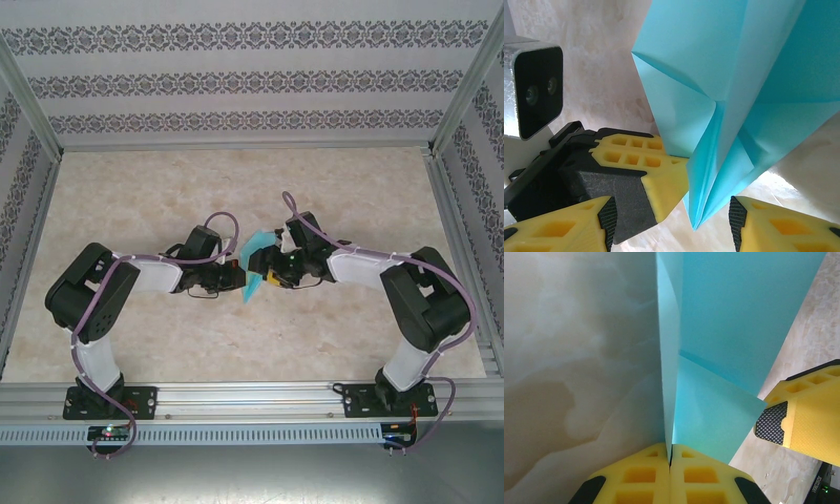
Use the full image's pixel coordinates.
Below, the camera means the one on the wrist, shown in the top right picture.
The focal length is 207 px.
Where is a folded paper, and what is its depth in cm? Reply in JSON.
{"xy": [724, 78], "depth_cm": 10.4}
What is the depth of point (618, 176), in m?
0.11
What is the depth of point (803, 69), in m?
0.08
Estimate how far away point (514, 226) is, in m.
0.07
